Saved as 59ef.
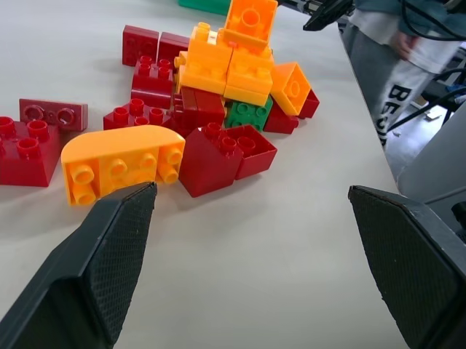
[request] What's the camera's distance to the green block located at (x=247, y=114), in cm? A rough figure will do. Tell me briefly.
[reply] Its depth is about 23 centimeters.
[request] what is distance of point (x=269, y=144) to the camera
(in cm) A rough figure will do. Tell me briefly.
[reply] It's about 20 centimeters away.
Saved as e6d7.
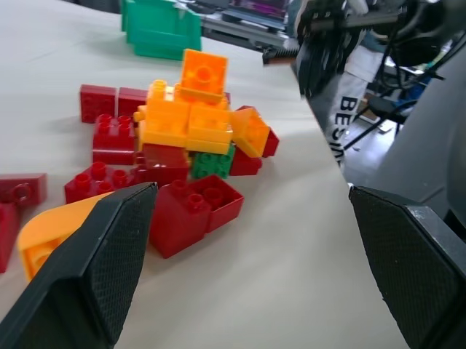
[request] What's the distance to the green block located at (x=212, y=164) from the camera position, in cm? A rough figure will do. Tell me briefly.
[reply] Close to 23 centimeters.
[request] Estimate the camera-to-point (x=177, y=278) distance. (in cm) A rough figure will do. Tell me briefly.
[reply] The depth is 16 centimeters.
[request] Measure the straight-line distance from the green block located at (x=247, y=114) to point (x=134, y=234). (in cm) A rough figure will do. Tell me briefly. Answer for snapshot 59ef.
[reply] It comes to 16 centimeters.
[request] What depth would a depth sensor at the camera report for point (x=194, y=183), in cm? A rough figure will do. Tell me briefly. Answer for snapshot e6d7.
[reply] Somewhere near 19 centimeters.
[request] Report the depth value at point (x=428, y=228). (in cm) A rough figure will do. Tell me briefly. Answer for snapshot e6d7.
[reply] Looks like 7 centimeters.
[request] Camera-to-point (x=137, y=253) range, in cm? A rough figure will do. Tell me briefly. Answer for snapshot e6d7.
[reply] About 8 centimeters from the camera.
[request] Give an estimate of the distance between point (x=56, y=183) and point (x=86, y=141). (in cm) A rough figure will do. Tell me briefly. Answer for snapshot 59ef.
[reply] 4 centimeters or so.
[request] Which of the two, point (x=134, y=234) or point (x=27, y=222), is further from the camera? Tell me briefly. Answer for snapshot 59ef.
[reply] It's point (x=27, y=222).
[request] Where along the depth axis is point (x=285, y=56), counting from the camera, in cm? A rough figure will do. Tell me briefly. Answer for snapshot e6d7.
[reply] I'd say 30 centimeters.
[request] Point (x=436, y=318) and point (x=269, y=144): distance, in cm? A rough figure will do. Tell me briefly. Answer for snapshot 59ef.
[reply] Estimated: 15 centimeters.
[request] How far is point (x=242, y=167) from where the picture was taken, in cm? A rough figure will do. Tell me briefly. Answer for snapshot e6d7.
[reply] The depth is 25 centimeters.
